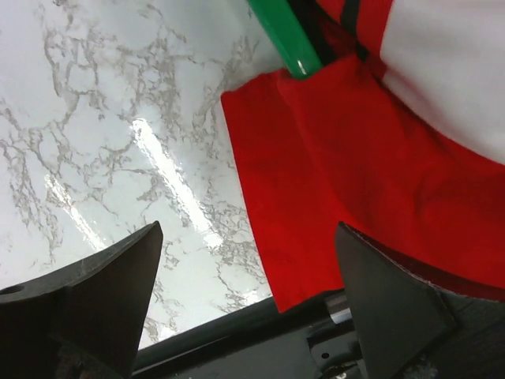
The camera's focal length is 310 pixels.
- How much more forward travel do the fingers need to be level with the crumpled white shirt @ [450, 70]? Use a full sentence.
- Only counting the approach direction, the crumpled white shirt @ [450, 70] is forward of the fingertip plane by 1.7 cm.
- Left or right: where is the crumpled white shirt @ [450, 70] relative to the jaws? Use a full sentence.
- The crumpled white shirt @ [450, 70] is positioned to the gripper's right.
